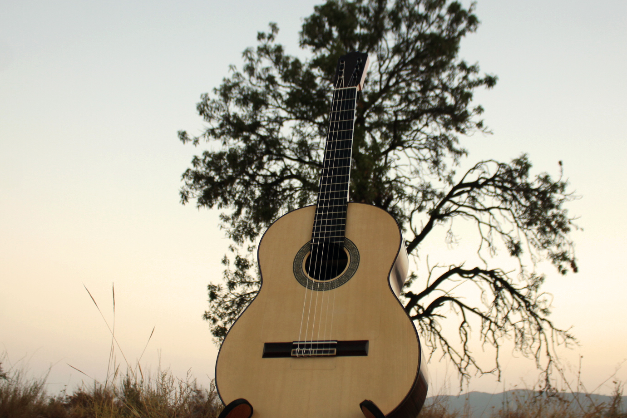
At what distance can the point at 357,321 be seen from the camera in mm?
2349

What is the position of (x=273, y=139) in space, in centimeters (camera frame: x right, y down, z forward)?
(-83, -147, 1008)

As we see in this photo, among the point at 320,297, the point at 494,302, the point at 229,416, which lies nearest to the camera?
the point at 229,416

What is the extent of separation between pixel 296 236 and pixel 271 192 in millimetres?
7142

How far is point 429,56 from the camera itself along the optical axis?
1052 cm

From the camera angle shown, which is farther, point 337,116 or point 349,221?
point 337,116

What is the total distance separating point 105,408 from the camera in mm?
3817

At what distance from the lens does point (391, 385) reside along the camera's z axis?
6.92 feet

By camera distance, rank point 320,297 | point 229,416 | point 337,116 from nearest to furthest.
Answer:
point 229,416 → point 320,297 → point 337,116

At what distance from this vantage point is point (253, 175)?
10091 mm

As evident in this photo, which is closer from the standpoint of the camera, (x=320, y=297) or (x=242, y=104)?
(x=320, y=297)

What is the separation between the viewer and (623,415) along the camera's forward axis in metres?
4.27

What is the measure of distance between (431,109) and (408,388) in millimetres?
9019

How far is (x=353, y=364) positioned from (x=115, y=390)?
9.72 ft

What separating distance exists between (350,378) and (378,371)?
5.2 inches

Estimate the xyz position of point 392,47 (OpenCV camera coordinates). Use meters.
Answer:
(1.78, -3.61, 10.75)

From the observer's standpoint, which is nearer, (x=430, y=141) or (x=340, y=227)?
(x=340, y=227)

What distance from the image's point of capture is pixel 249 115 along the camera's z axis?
1037 cm

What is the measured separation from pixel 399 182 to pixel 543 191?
269 cm

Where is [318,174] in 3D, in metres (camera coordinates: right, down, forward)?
(0.10, -0.68, 9.62)

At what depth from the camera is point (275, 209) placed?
32.1ft

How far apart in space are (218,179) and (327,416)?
8.27 meters

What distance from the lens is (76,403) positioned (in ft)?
20.0
